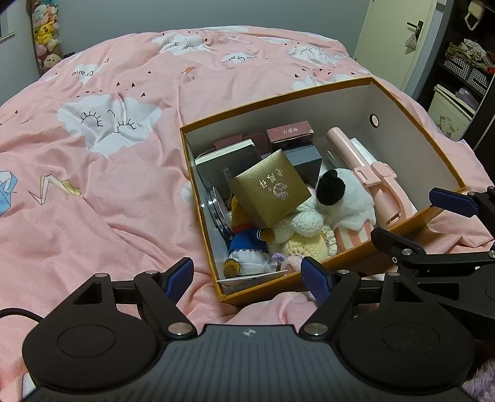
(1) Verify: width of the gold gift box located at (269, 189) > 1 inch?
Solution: Yes.
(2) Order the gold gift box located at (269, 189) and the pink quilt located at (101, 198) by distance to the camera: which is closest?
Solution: gold gift box
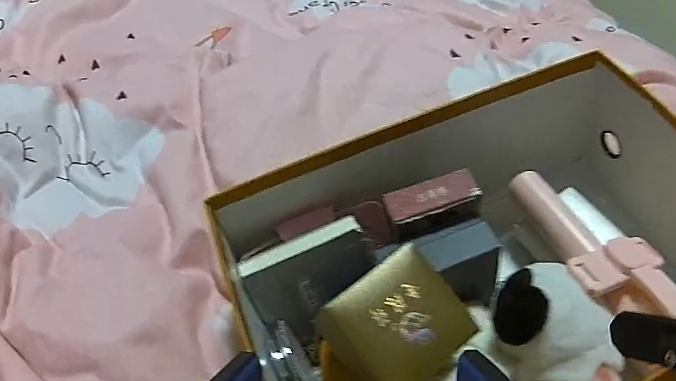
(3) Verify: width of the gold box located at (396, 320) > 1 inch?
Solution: Yes.
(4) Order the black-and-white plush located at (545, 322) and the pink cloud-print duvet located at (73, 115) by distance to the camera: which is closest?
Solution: black-and-white plush
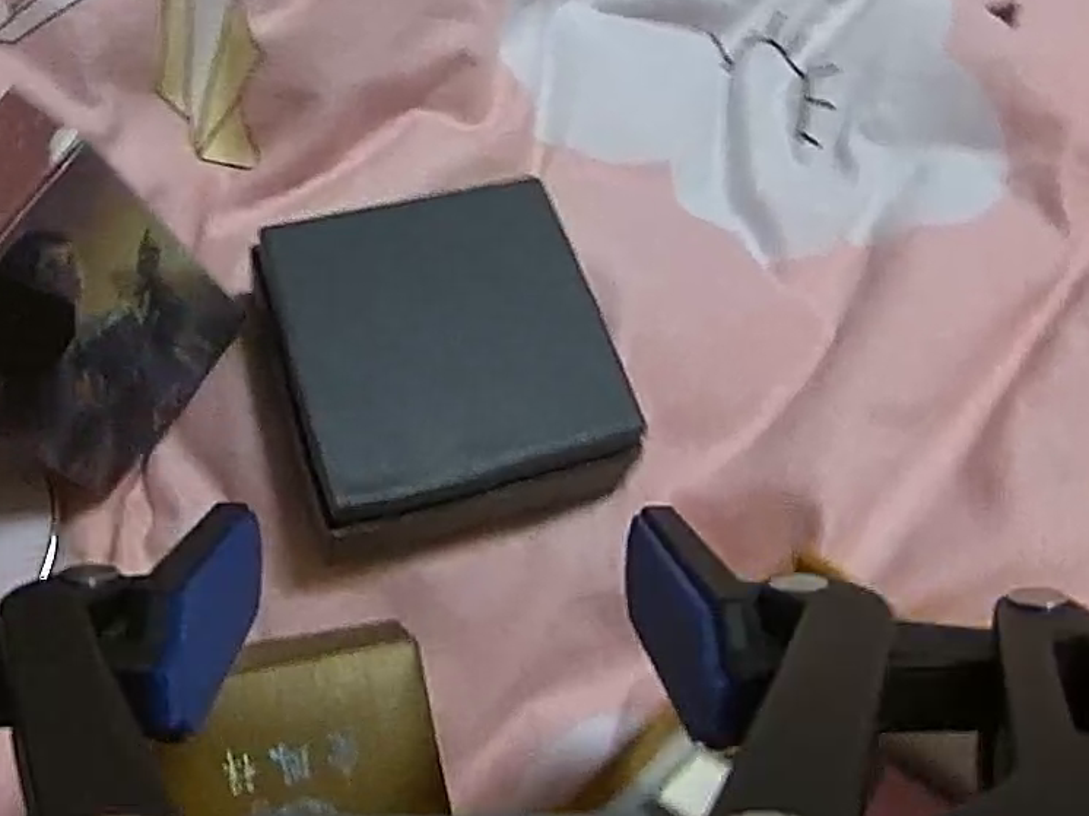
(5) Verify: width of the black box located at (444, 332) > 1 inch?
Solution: Yes.
